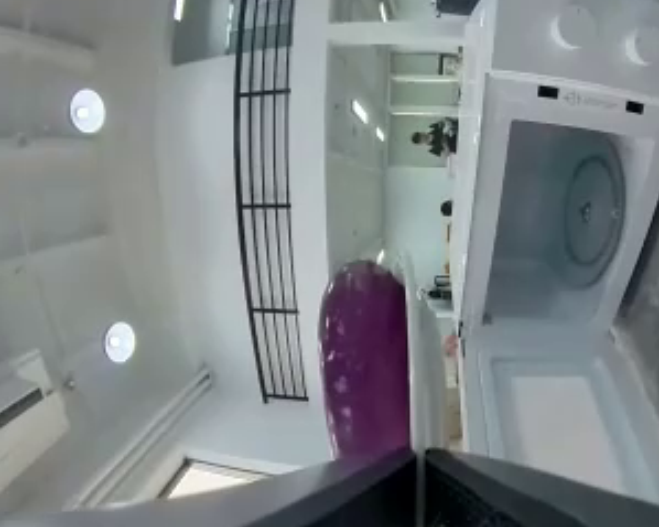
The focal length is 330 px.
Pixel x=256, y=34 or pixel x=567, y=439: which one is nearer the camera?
pixel x=567, y=439

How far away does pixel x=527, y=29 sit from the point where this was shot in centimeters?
22.6

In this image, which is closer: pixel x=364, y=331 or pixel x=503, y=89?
pixel x=364, y=331

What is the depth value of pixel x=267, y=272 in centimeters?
476.5

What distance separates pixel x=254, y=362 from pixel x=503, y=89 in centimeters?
542.1

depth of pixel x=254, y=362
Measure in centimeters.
524.5

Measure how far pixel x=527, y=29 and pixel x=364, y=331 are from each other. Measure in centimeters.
29.7

